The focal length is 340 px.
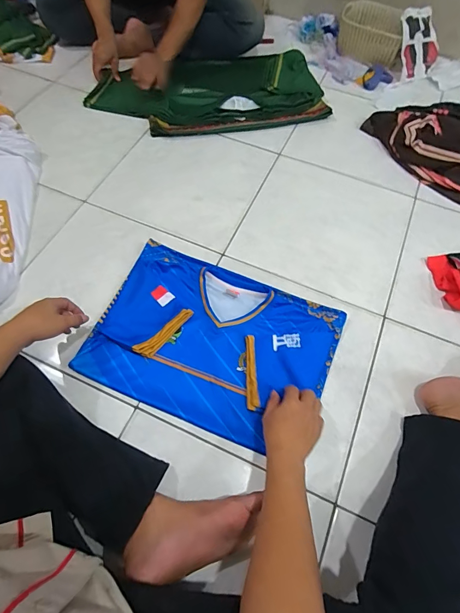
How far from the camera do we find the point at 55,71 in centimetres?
117.2

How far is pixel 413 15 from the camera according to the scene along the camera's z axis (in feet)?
3.92

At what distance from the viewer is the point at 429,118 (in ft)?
3.38

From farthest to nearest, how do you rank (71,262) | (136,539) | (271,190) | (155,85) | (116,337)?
(155,85) > (271,190) > (71,262) > (116,337) > (136,539)

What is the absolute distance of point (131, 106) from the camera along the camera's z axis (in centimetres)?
107.5

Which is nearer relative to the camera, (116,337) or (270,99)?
(116,337)

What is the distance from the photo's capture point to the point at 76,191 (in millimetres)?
922

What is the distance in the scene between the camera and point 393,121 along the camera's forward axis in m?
1.09

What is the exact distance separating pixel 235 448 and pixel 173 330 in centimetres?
26.4

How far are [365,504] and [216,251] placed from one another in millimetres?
599

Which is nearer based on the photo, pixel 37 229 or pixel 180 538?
pixel 180 538

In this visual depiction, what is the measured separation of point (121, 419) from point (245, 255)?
45.3cm

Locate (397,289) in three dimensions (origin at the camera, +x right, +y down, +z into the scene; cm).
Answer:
(39.6, -4.1, 81.5)

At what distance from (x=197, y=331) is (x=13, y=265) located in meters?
0.46

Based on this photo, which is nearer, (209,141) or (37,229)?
(37,229)

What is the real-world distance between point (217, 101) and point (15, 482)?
112.1 cm

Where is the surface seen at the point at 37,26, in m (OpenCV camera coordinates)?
(-0.709, -1.034, 1.273)

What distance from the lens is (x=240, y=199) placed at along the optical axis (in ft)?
3.00

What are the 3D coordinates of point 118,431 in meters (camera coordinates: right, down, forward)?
(-0.210, 0.237, 0.650)

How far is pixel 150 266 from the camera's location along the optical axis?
0.80m

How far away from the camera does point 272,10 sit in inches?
56.97

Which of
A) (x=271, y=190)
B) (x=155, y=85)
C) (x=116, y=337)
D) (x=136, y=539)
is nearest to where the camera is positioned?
(x=136, y=539)

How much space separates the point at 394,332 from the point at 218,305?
395 millimetres
